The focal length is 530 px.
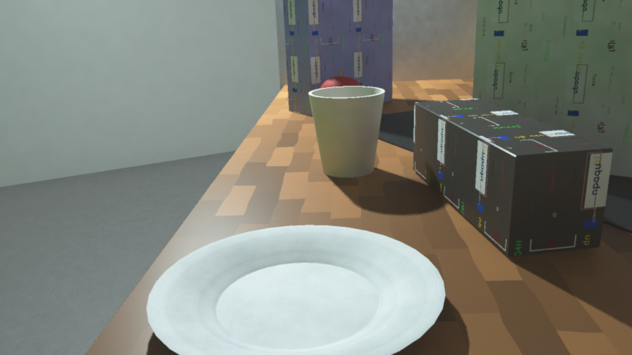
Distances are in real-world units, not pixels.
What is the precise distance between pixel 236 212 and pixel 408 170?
0.659 feet

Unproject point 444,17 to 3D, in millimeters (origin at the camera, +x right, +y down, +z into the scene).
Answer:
(287, -357, 1184)

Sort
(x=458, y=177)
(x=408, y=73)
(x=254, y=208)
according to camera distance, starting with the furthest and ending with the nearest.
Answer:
(x=408, y=73) → (x=254, y=208) → (x=458, y=177)

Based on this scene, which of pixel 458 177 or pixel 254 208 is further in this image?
pixel 254 208

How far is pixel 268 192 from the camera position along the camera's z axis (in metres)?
0.52

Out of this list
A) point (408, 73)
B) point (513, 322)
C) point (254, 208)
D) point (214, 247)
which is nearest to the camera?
point (513, 322)

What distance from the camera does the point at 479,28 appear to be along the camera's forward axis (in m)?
0.55

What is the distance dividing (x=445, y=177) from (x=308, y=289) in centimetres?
19.8

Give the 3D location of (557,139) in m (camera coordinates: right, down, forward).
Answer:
(0.172, -0.027, 0.379)

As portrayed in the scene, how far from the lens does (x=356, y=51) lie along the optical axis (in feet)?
2.97

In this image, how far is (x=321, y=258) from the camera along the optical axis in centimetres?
36.6

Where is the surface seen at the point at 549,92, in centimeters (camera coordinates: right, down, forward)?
(23.3, -8.5, 53.2)

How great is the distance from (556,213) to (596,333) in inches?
3.89

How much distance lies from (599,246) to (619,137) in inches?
7.27

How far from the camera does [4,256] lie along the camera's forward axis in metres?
2.39

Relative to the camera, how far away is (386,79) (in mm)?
964

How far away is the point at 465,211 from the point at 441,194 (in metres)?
0.05

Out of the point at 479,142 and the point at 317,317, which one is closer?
the point at 317,317

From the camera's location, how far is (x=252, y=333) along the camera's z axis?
0.29 meters

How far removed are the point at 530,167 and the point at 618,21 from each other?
234mm

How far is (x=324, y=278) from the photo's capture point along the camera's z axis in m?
0.34

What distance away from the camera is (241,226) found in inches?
17.39
